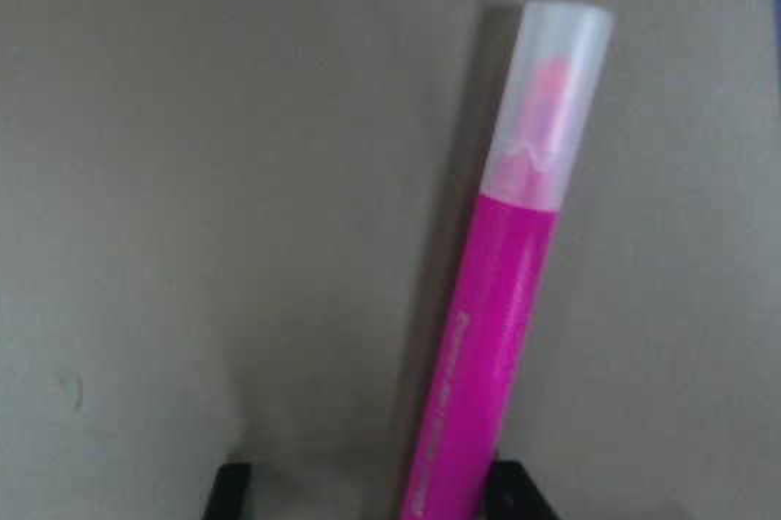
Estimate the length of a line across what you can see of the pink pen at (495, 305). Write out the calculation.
Real size ~ 1.5 cm
Edge pixels: (453, 294), (529, 314)
Size in pixels = sqrt((529 - 453)**2 + (314 - 294)**2) = 79 px
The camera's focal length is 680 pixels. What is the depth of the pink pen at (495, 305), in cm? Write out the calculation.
Depth = focal length * real size / size in pixels = 680 * 1.5 / 79 = 12.9 cm
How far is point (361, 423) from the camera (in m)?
0.15
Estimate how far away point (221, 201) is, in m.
0.13
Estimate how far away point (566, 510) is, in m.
0.16
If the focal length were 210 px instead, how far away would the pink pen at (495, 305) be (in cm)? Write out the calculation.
Depth = focal length * real size / size in pixels = 210 * 1.5 / 79 = 4.0 cm
